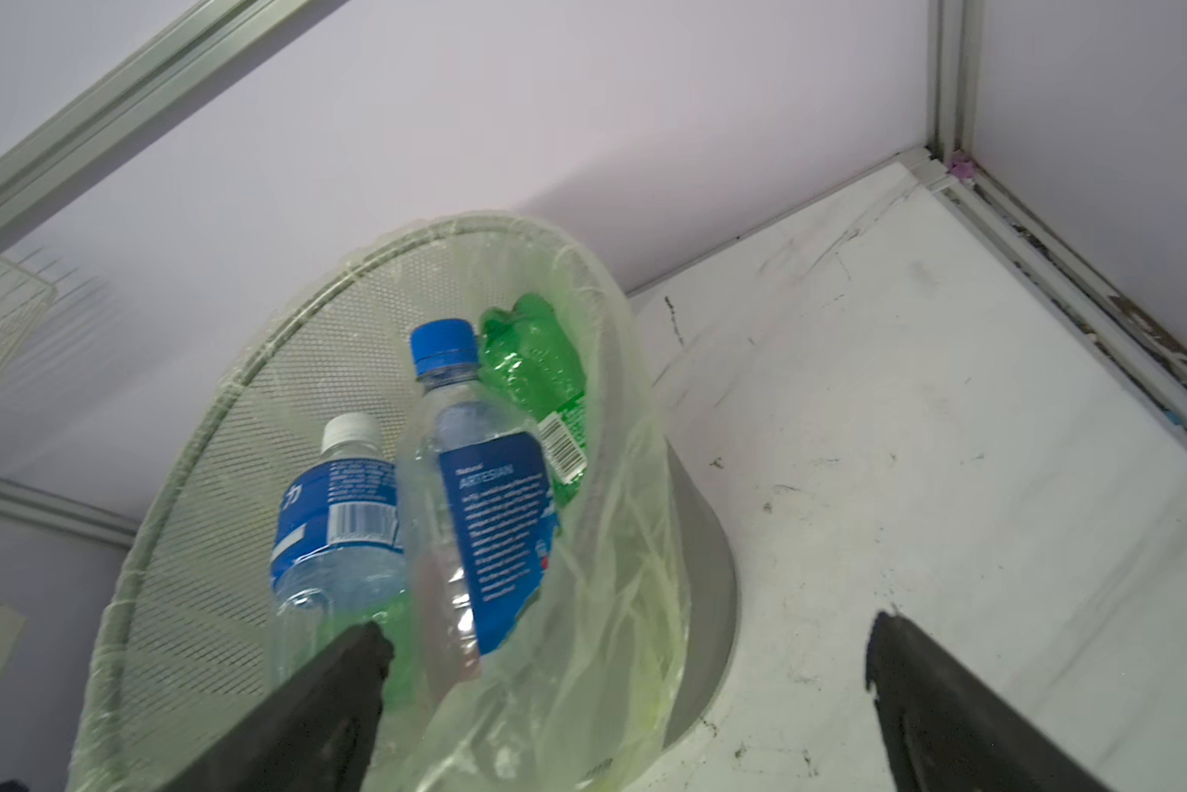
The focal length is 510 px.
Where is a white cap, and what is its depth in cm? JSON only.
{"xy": [352, 426], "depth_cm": 28.8}
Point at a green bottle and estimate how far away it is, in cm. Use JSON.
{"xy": [530, 359], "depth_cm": 28.2}
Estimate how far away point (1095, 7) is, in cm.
34.7
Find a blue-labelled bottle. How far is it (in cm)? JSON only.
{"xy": [479, 522], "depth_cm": 20.5}
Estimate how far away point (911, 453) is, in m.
0.391
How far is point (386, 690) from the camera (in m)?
0.214
